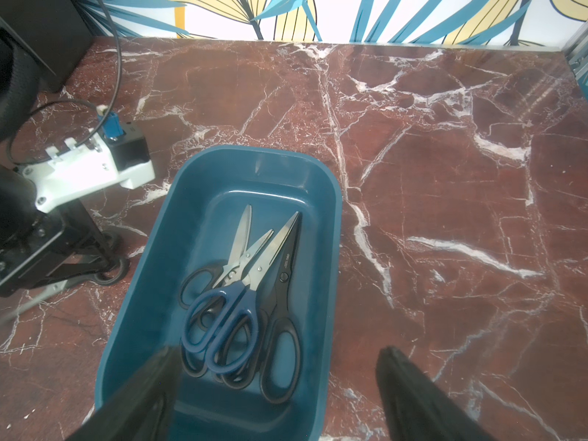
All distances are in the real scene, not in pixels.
dist pixel x=467, y=99 to pixel x=219, y=182 ... 368 millimetres
closer to camera (pixel x=297, y=222 vs pixel x=467, y=99) ... pixel x=297, y=222
estimated depth of pixel x=432, y=142 ... 343 millimetres
